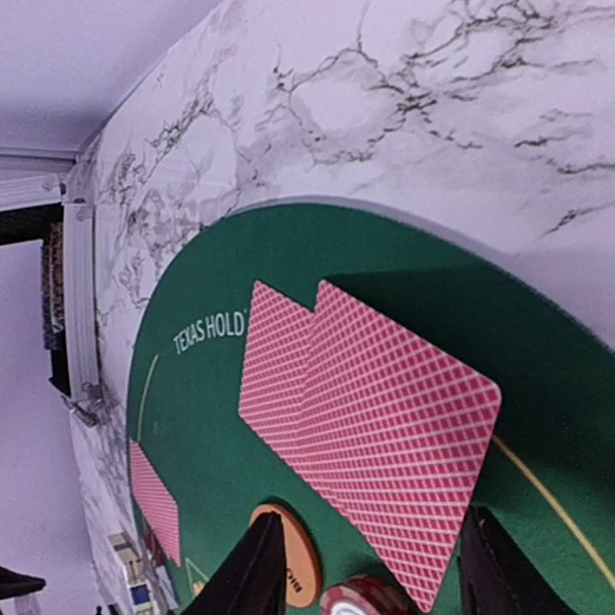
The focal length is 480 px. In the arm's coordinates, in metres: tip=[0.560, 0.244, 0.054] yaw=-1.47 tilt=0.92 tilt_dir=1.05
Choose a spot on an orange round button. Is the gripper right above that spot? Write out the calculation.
Orange round button: at (304, 567)
Going straight down, the gripper lands at: (423, 511)
Offset right in the image ≈ -0.074 m
Offset up in the image ≈ -0.055 m
Image right, in the arm's axes = (cos(yaw), sin(yaw)) = (cos(-1.47), sin(-1.47)) = (0.101, -0.995)
Image up, in the arm's axes = (-sin(yaw), cos(yaw)) = (0.995, 0.101)
Move = offset right · image right + offset up · image up = -0.074 · (0.101, -0.995) + (-0.055) · (0.995, 0.101) = (-0.062, 0.068) m
Target = tip + move = (0.560, 0.244) + (-0.062, 0.068) = (0.498, 0.312) m
Length of the move = √((-0.062)² + 0.068²) = 0.092 m
Lined up (within 0.02 m)? 0.092 ≥ 0.02, so no
